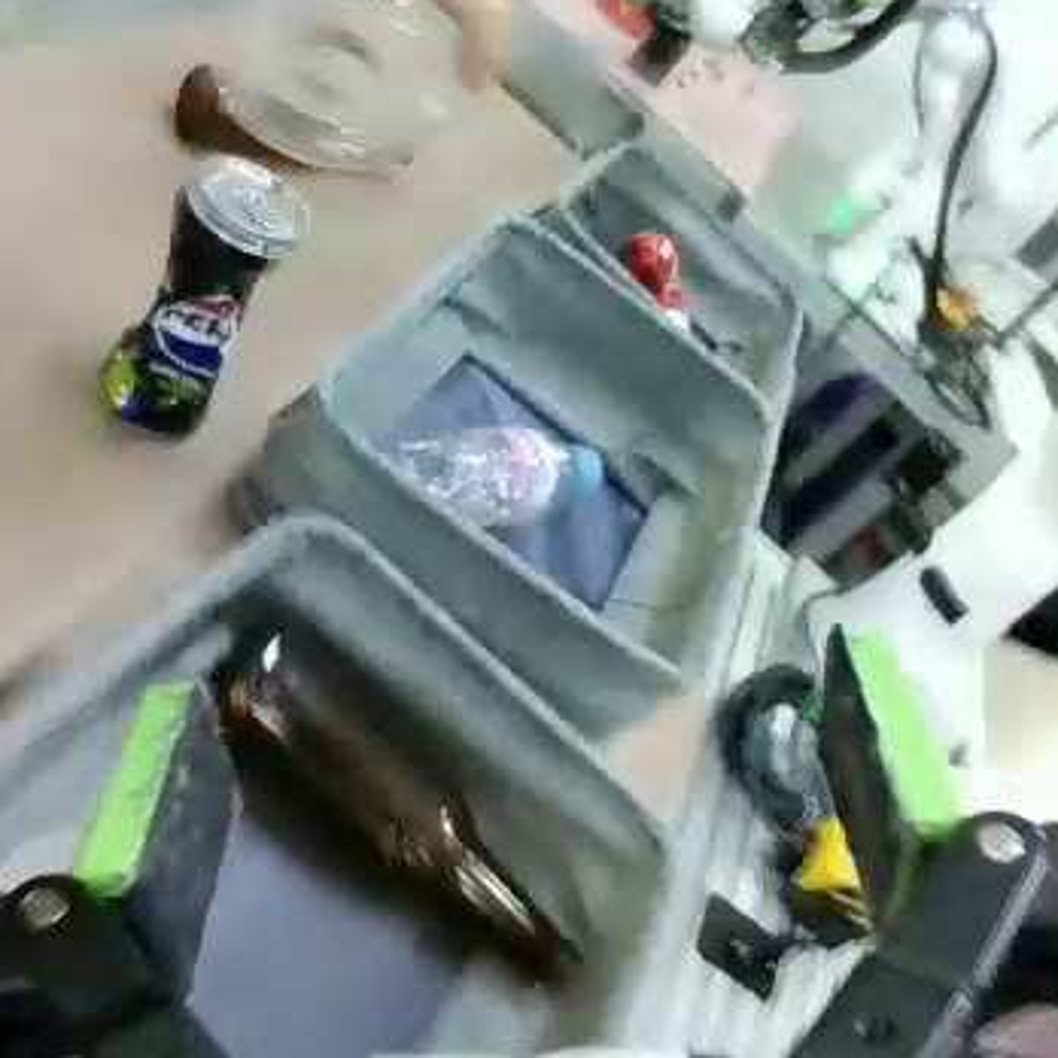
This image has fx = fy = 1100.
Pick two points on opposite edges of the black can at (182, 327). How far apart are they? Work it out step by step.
True size: about 13.5 cm
Edges: (134, 425), (262, 169)
Size in pixels = sqrt((262 - 134)^2 + (425 - 169)^2) = 286 px
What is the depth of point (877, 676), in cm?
12.4
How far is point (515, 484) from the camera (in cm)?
58.2
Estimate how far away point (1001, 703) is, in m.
1.057
